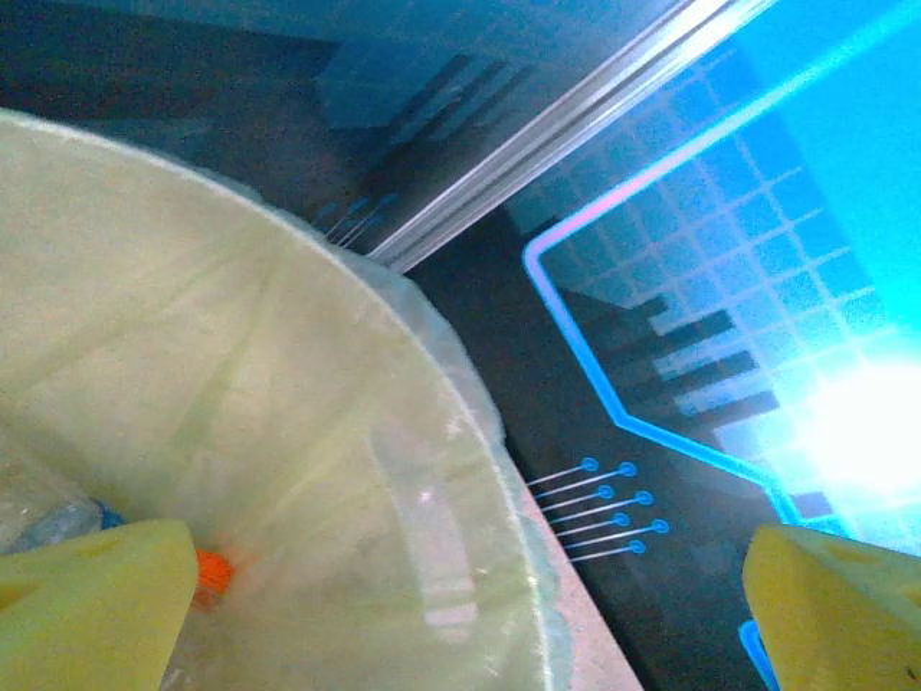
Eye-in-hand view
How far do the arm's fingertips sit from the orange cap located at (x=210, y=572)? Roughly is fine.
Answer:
Something like 25 cm.
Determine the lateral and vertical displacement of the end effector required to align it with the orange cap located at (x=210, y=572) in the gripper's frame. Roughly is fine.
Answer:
Go 14 cm to the left and 17 cm down.
